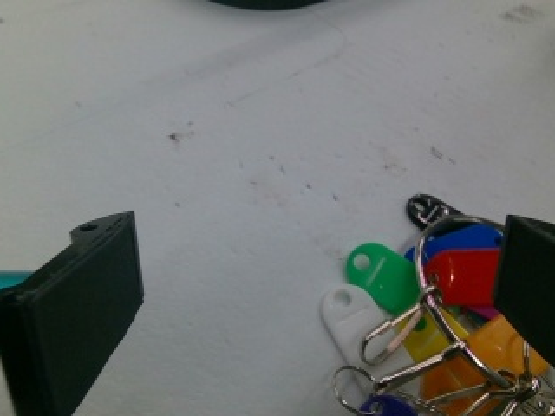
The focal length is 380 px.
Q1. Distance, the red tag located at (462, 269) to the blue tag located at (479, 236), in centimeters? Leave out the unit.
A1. 2.8

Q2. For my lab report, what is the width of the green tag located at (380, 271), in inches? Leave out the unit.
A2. 0.8

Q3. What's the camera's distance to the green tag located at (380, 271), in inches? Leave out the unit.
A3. 6.2

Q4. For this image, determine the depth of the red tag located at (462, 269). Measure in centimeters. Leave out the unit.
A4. 14.8

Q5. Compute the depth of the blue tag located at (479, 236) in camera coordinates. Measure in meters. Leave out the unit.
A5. 0.167

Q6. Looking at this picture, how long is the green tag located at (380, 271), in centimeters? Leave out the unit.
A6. 3.2

